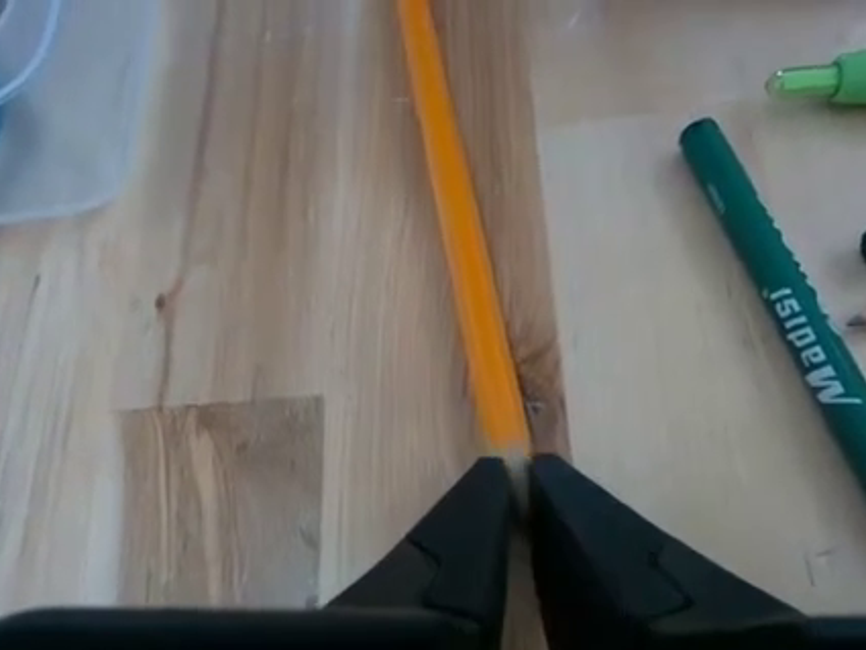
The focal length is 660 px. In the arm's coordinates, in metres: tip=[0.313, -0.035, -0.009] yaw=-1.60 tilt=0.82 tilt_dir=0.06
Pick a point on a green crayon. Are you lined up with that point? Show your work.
Green crayon: at (803, 339)
Where the gripper would land if lowered straight down: (524, 488)
Gap right in the image ≈ 0.048 m
Gap up in the image ≈ 0.022 m
Image right, in the arm's axes = (cos(yaw), sin(yaw)) = (cos(-1.60), sin(-1.60)) = (-0.029, -1.000)
Image up, in the arm's axes = (-sin(yaw), cos(yaw)) = (1.000, -0.029)
Move = gap right · image right + gap up · image up = 0.048 · (-0.029, -1.000) + 0.022 · (1.000, -0.029) = (0.021, -0.049) m
New position = tip + move = (0.313, -0.035) + (0.021, -0.049) = (0.334, -0.084) m
Distance to move = √(0.021² + (-0.049)²) = 0.053 m
Lined up (within 0.02 m)? 0.053 ≥ 0.02, so no
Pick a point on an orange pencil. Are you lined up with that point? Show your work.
Orange pencil: at (459, 225)
Where the gripper would land if lowered straight down: (524, 488)
Gap right in the image ≈ -0.011 m
Gap up in the image ≈ 0.052 m
Image right, in the arm's axes = (cos(yaw), sin(yaw)) = (cos(-1.60), sin(-1.60)) = (-0.029, -1.000)
Image up, in the arm's axes = (-sin(yaw), cos(yaw)) = (1.000, -0.029)
Move = gap right · image right + gap up · image up = -0.011 · (-0.029, -1.000) + 0.052 · (1.000, -0.029) = (0.052, 0.009) m
New position = tip + move = (0.313, -0.035) + (0.052, 0.009) = (0.365, -0.026) m
Distance to move = √(0.052² + 0.009²) = 0.053 m
Lined up (within 0.02 m)? 0.053 ≥ 0.02, so no
